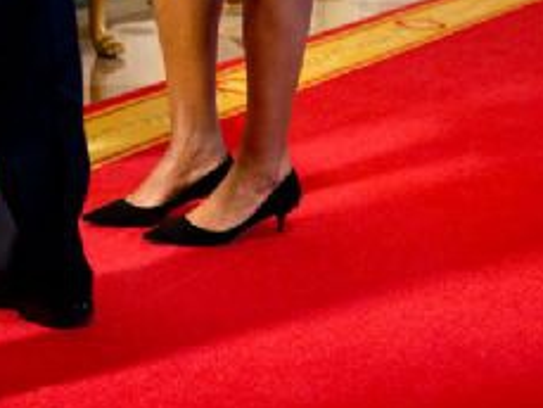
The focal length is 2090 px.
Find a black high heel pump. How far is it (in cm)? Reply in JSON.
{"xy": [224, 238], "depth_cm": 321.7}
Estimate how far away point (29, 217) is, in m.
2.771
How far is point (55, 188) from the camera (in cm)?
275.8
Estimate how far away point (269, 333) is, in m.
2.911
